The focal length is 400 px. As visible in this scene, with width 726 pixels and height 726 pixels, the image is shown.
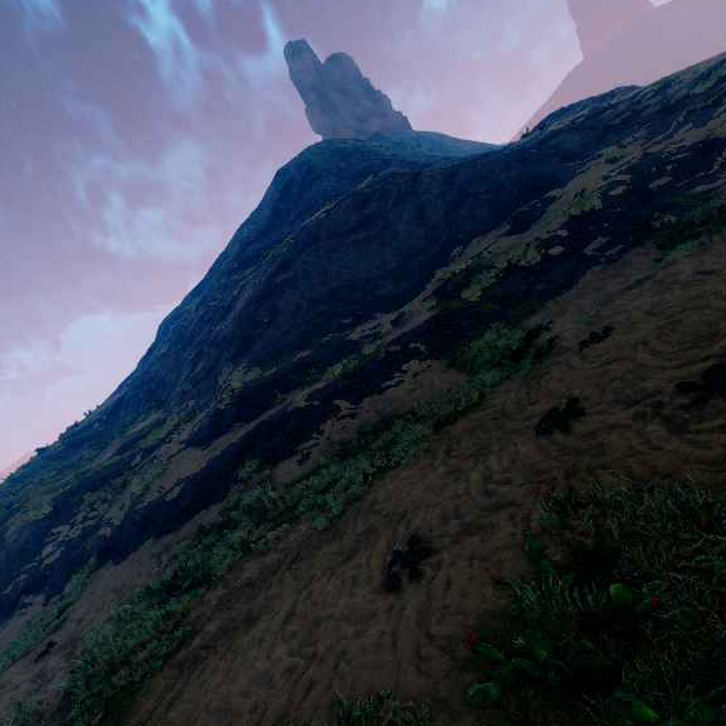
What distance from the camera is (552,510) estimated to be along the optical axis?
3.33 meters

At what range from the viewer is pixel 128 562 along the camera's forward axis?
469 inches

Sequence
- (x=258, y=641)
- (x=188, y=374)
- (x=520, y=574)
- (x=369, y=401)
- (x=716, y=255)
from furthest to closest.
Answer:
(x=188, y=374) > (x=369, y=401) > (x=716, y=255) > (x=258, y=641) > (x=520, y=574)

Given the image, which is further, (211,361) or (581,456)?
(211,361)

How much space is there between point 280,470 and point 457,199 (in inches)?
648

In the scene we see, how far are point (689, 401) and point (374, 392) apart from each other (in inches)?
334

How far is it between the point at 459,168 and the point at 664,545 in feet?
76.3

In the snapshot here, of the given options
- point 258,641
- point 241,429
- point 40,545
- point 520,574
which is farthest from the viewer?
point 40,545

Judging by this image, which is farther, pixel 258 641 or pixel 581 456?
pixel 258 641

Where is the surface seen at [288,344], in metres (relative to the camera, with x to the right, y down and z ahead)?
(-3.38, -0.84, 18.12)

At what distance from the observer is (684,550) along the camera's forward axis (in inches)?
93.0

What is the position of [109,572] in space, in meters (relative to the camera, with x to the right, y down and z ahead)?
(-7.65, 6.34, 12.14)

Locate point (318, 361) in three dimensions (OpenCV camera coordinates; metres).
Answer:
(-1.77, -0.04, 15.83)

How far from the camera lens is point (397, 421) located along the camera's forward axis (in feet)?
30.5

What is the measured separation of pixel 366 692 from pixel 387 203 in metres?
22.4

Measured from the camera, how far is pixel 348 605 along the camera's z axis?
3.99 m

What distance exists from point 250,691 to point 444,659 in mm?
2107

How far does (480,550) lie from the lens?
141 inches

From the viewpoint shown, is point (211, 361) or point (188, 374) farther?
point (188, 374)

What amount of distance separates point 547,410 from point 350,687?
4.05 meters

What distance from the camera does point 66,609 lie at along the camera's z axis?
11526mm

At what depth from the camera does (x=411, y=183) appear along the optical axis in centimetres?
2242

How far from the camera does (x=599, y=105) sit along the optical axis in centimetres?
1971
